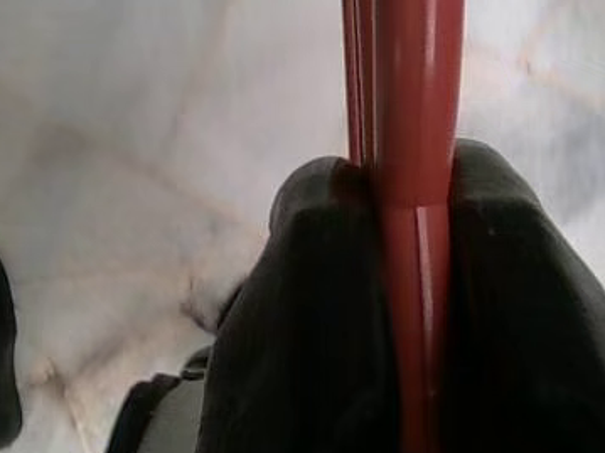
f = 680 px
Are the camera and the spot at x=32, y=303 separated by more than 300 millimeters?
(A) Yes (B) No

(A)

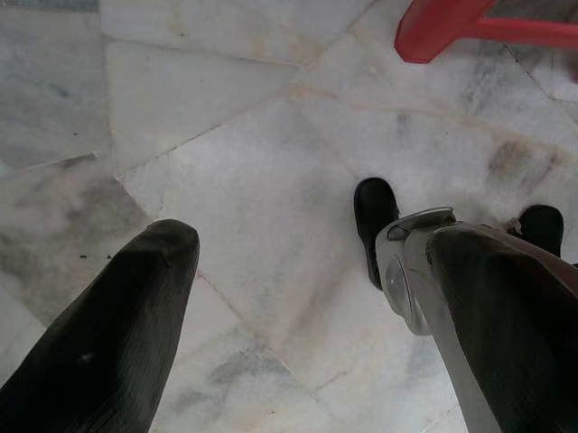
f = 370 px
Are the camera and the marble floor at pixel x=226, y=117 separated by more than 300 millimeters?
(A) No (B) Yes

(B)

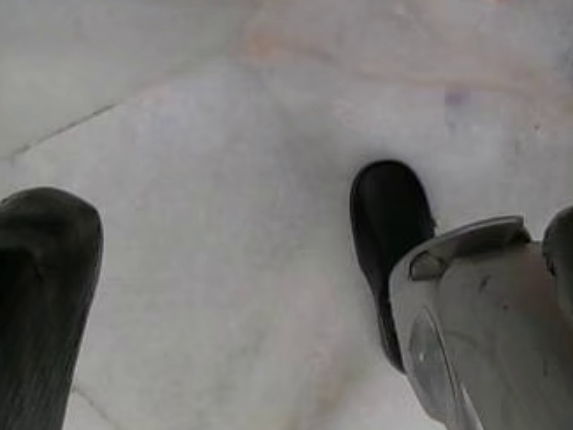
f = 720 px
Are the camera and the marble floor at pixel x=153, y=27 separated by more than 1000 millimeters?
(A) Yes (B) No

(B)

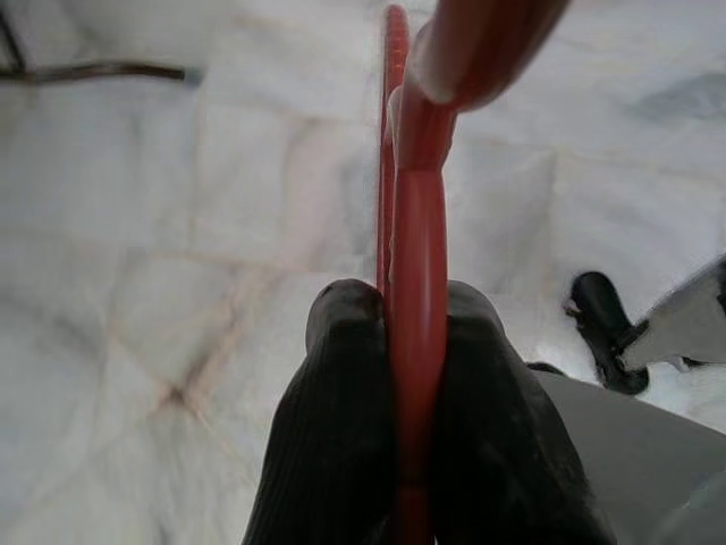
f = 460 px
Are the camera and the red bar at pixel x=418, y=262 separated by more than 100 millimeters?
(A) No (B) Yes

(A)

